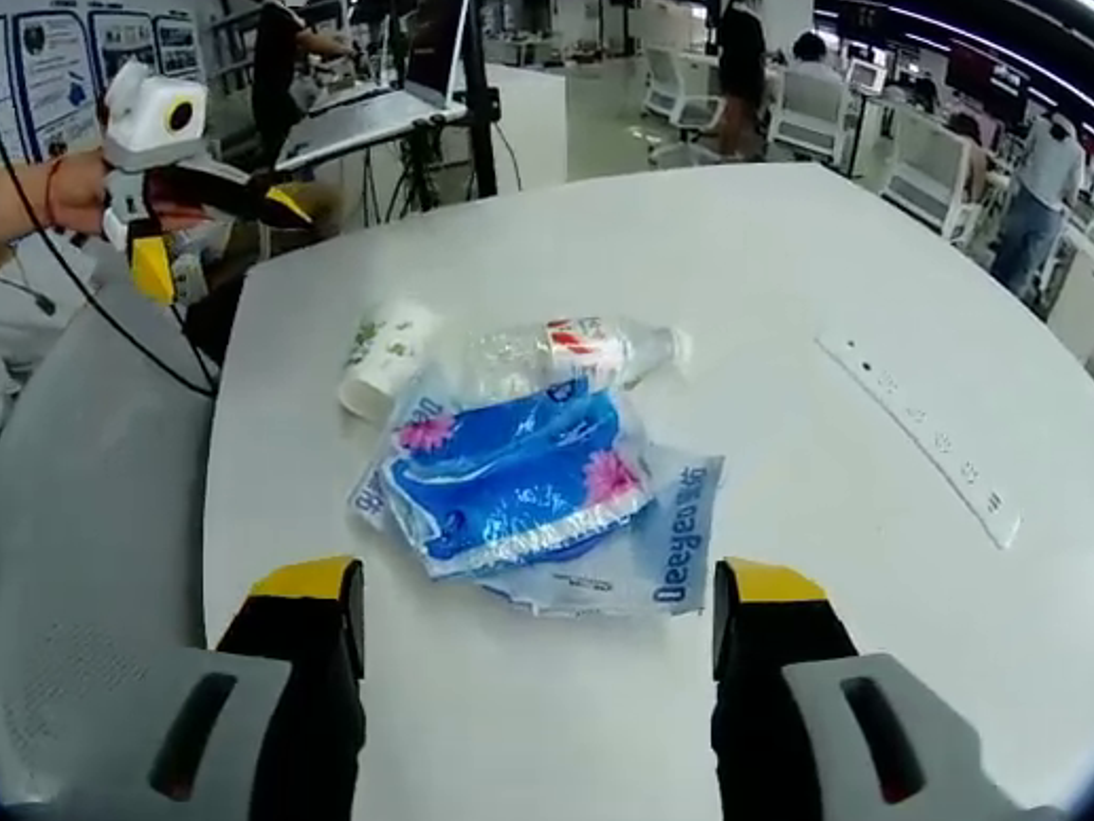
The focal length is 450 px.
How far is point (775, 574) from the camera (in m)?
0.088
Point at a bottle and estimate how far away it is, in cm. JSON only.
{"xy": [513, 362], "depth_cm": 31.2}
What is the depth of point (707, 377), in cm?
35.4
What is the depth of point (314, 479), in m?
0.298
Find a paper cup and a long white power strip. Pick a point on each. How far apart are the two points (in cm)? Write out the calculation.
Paper cup: at (394, 331), depth ~ 32.7 cm
Long white power strip: at (870, 369), depth ~ 34.6 cm
Difference across the image ~ 43.8 cm
Depth difference = 34.6 - 32.7 = 1.9 cm
Distance = sqrt(difference across the image**2 + depth difference**2) = sqrt(43.8**2 + 1.9**2) = 43.8 cm
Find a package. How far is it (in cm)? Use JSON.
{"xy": [648, 570], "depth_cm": 20.3}
